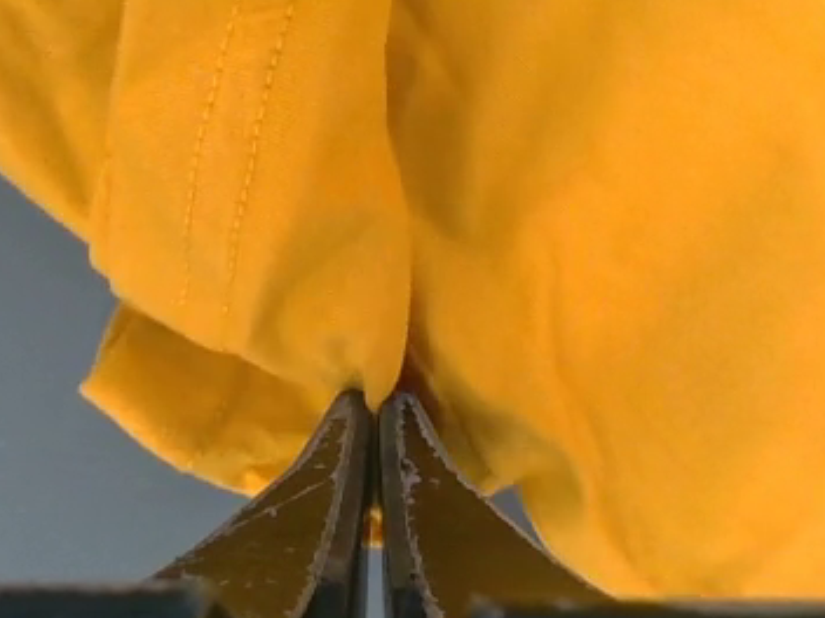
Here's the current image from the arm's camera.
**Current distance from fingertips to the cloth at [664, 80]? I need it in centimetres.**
6.9

